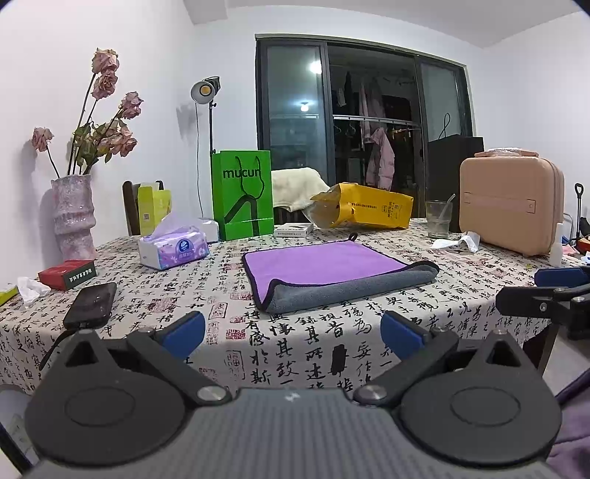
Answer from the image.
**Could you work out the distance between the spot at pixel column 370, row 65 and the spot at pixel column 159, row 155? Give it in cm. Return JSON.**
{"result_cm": 243}

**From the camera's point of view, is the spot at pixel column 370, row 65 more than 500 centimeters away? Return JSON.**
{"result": false}

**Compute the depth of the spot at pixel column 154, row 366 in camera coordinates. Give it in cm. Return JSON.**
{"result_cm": 7}

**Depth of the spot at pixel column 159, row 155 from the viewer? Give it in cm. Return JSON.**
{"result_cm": 145}

